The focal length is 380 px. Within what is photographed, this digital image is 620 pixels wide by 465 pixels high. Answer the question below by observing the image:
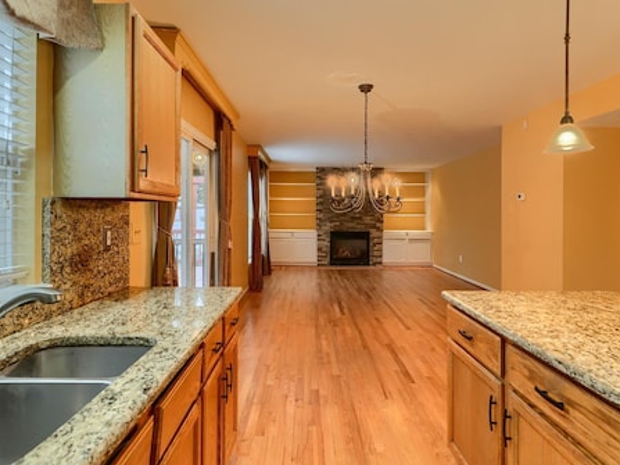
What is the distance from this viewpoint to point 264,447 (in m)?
2.24

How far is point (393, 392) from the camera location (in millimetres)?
2893

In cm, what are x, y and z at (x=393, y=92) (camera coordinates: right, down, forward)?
(81, -138, 361)

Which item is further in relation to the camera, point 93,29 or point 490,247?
point 490,247

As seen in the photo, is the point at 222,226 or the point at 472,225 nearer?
the point at 222,226

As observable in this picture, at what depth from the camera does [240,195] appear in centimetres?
564

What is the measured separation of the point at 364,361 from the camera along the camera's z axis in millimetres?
3454

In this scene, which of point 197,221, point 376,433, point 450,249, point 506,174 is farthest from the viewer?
point 450,249

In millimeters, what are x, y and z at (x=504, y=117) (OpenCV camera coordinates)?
(2385, -1423, 4564)

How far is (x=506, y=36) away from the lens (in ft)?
8.13

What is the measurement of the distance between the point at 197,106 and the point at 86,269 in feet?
6.89

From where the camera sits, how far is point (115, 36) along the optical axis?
4.72 feet

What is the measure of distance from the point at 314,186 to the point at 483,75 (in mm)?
6601

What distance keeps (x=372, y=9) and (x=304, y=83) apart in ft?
4.33

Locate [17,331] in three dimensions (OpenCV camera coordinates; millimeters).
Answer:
(-1013, 337, 1326)

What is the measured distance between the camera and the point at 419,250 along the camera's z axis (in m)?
9.65

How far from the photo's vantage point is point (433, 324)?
15.1 feet

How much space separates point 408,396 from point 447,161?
6.67 meters

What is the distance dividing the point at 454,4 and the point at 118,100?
6.17 feet

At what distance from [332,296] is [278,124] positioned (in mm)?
2863

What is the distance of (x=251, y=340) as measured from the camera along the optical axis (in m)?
3.94

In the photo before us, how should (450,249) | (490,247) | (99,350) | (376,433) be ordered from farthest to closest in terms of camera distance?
(450,249), (490,247), (376,433), (99,350)

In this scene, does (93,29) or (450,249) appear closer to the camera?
(93,29)
